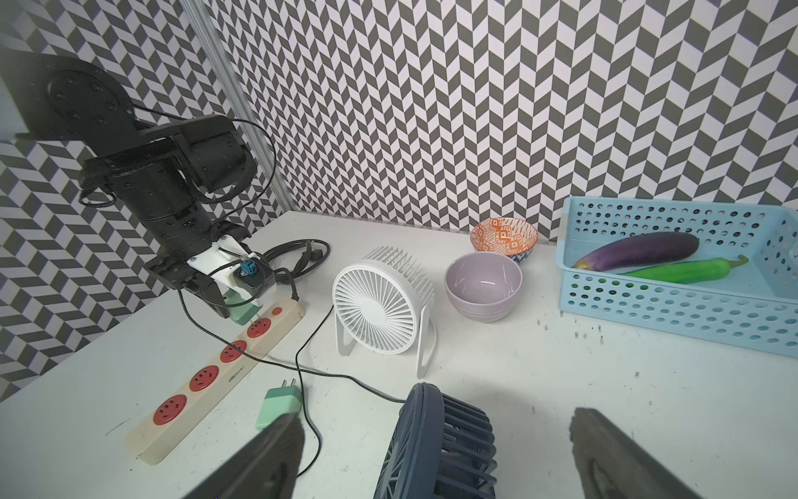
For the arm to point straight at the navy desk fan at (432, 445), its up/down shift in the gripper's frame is 4 in down.
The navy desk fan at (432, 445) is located 4 in from the end effector's fingertips.
